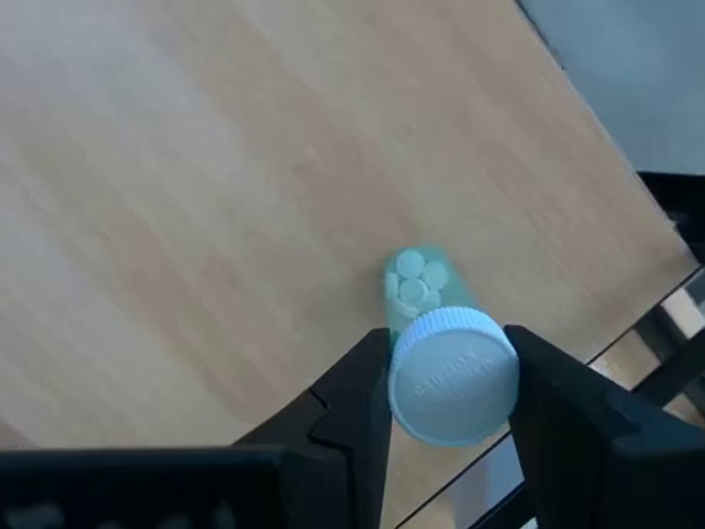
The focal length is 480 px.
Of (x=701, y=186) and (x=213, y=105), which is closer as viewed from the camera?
(x=213, y=105)

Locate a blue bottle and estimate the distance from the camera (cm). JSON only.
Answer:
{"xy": [419, 287], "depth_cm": 14.3}

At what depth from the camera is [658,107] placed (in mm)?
1054

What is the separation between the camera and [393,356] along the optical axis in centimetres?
9.1

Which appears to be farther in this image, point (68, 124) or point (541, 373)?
point (68, 124)

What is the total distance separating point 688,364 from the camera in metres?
0.118

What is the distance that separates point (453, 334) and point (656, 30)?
128.3 cm

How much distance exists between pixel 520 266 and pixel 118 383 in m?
0.131

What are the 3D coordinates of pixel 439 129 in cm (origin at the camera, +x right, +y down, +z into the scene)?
(2.6, -4.0, 14.1)

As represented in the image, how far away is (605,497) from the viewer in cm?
5.7

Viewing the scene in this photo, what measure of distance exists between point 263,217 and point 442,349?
0.259ft

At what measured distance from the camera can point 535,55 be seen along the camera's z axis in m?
0.137

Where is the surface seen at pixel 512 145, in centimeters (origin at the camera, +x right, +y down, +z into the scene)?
(4.9, -3.7, 14.2)

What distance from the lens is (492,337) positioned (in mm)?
85

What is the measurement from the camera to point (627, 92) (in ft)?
3.429

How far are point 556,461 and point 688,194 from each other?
0.276 meters

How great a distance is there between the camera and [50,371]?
0.502 ft
